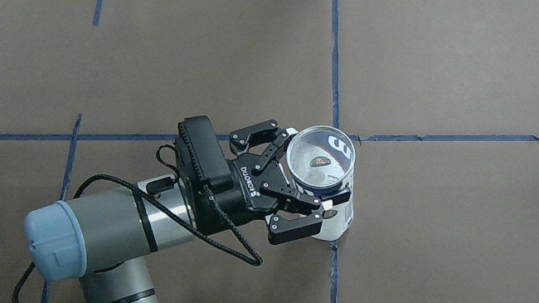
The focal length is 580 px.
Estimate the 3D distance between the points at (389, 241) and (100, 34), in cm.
59.1
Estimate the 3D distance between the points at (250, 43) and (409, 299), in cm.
49.1
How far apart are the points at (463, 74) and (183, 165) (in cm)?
54.8
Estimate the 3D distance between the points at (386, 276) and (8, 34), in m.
0.741
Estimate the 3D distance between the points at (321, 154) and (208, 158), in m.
0.219
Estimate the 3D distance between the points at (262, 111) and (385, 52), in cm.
22.5
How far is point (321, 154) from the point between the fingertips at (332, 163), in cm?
6.4
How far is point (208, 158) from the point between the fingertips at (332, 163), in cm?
17.7
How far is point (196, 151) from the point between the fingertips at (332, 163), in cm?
18.4
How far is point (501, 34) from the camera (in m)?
0.971
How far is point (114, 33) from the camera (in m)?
0.963
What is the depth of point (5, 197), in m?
0.857
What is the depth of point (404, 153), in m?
0.891
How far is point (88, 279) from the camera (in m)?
0.651
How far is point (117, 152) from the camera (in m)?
0.890
